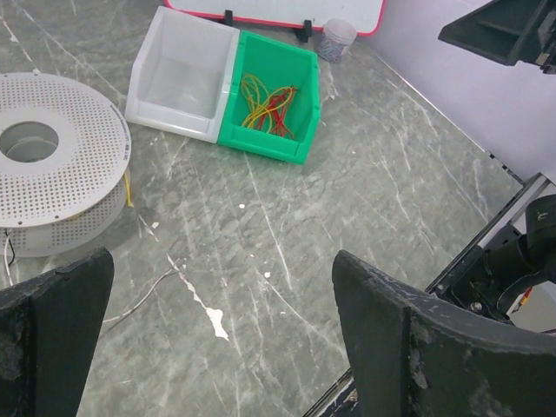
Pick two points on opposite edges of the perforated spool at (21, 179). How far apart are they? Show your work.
Actual span ≈ 20.4 cm
Edges: (9, 73), (30, 256)
Apparent span = √((30 - 9)² + (256 - 73)²) = 184 px
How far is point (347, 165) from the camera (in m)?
0.570
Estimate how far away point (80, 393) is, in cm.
12.0
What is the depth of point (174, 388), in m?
0.352
